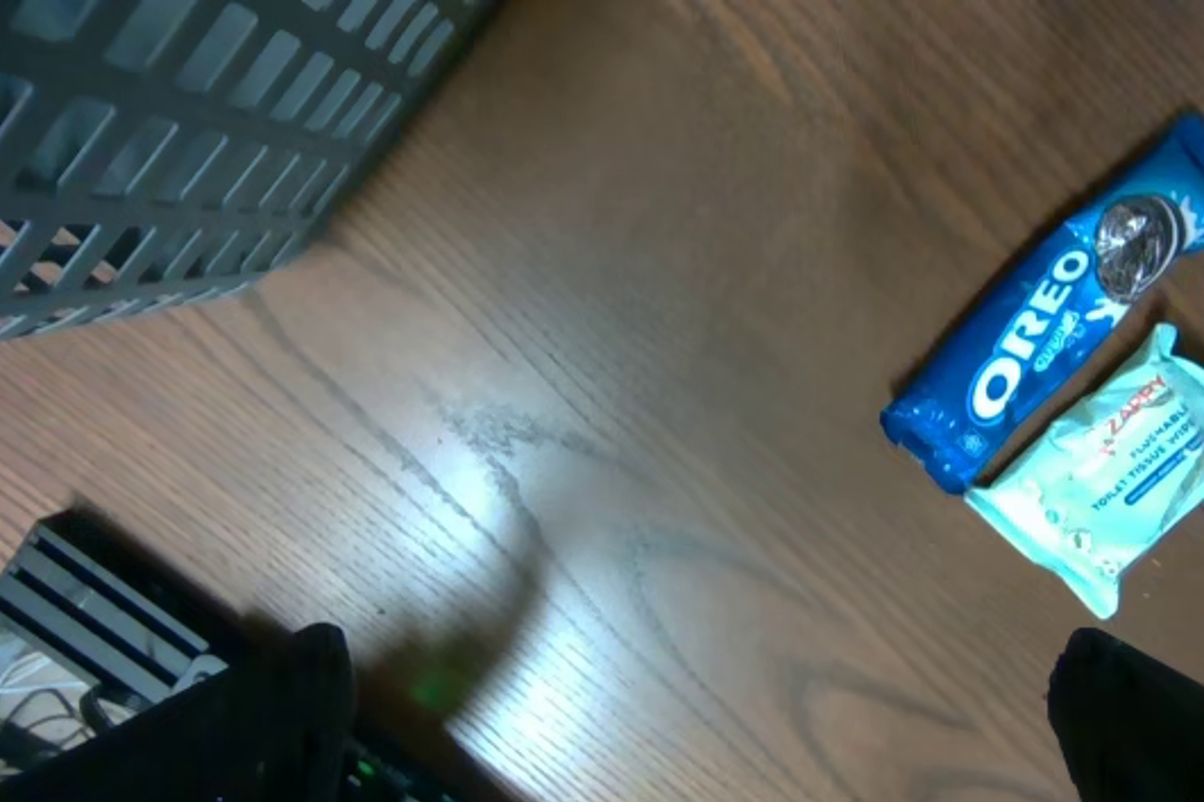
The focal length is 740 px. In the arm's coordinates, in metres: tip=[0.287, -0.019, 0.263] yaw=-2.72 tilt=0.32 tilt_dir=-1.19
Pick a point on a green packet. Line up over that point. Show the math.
Green packet: pixel (1162, 438)
Where the gripper would land: (688, 402)
Error right in the image ≈ 0.209 m
Error up in the image ≈ -0.008 m
Image right, in the arm's axes = (cos(yaw), sin(yaw)) = (cos(-2.72), sin(-2.72)) = (-0.912, -0.409)
Image up, in the arm's axes = (-sin(yaw), cos(yaw)) = (0.409, -0.912)
Move = error right × image right + error up × image up = 0.209 × (-0.912, -0.409) + (-0.008) × (0.409, -0.912) = (-0.194, -0.078) m
Target = tip + move = (0.287, -0.019) + (-0.194, -0.078) = (0.093, -0.097) m
Length of the move = √((-0.194)² + (-0.078)²) = 0.209 m
Lined up already (within 0.02 m)? 0.209 ≥ 0.02, so no
